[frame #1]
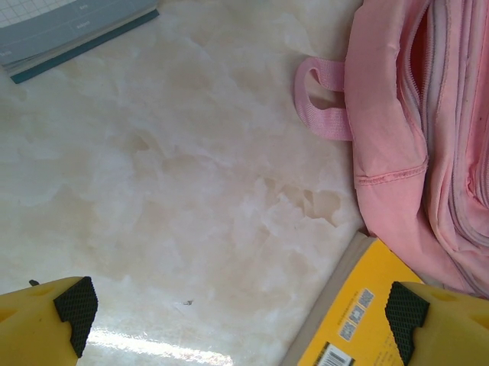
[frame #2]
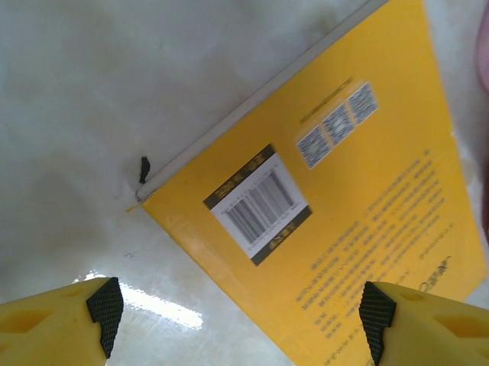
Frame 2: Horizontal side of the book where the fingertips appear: left
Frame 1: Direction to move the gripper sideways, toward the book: left.
